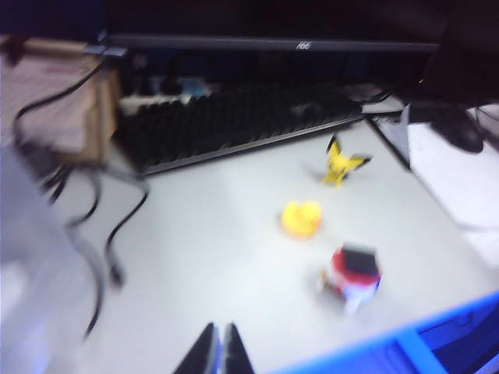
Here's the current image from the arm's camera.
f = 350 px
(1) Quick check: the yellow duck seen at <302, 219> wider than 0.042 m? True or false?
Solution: True
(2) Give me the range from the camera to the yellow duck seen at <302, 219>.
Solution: 43.7 cm or so.
